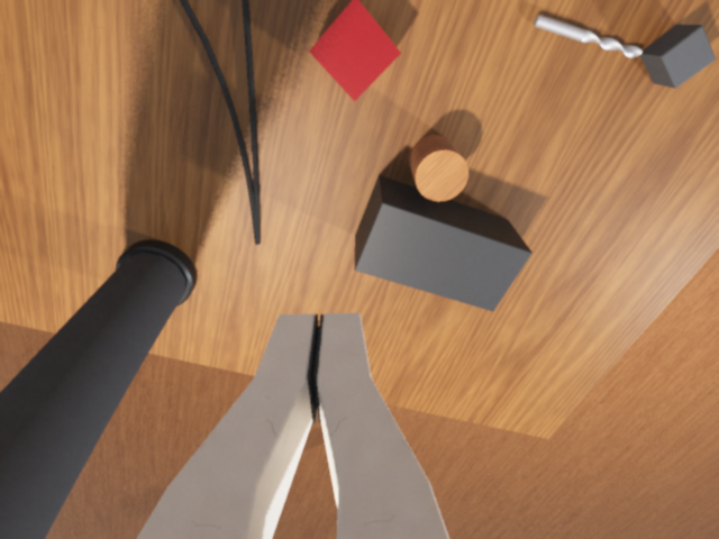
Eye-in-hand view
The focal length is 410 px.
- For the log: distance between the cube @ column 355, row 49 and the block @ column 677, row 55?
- 279 mm
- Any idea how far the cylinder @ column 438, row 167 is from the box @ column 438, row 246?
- 75 mm
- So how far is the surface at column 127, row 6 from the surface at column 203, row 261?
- 263 mm
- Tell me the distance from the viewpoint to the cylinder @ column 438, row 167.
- 381 mm
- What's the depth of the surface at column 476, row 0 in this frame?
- 360 mm
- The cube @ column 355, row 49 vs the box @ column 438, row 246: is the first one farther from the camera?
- no
